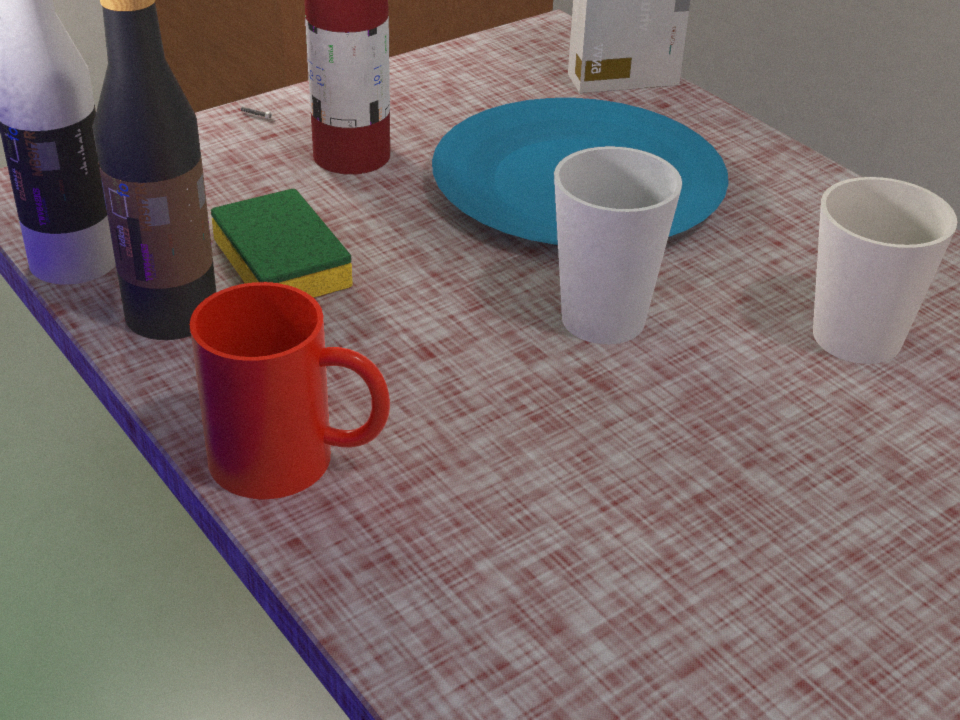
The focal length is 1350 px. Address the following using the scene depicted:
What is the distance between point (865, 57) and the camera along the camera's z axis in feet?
9.402

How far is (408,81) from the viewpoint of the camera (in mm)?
1149

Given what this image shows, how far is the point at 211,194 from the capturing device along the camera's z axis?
99.6cm

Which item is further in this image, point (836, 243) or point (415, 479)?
point (836, 243)

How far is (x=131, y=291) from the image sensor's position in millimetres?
838

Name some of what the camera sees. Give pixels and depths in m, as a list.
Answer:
- mug [274, 393]: 0.700 m
- plate [537, 134]: 1.068 m

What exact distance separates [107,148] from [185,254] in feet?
0.268

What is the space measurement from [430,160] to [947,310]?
39.8 centimetres

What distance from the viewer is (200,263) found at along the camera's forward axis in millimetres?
837

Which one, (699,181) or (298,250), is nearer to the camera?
(298,250)

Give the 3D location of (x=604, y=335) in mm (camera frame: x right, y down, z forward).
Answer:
(79, -16, 859)

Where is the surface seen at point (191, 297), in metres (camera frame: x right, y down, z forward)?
(-0.181, -0.039, 0.844)

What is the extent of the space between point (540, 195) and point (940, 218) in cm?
29.5

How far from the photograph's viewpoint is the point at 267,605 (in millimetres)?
710

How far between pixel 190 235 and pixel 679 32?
1.642 feet

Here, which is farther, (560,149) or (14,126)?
(560,149)

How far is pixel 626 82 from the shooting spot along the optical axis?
1143 millimetres

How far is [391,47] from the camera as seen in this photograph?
6.848 ft
